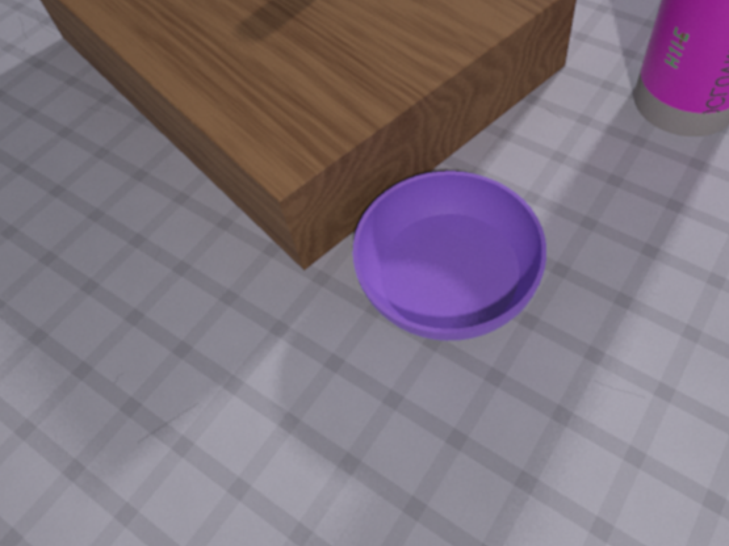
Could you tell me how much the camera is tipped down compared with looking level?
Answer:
58°
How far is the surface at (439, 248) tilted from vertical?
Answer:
90°
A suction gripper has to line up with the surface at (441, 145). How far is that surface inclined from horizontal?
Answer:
90°
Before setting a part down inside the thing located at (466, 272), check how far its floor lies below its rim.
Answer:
1.8 cm
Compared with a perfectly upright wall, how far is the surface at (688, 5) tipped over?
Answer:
0°
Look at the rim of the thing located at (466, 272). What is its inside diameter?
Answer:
6.9 cm
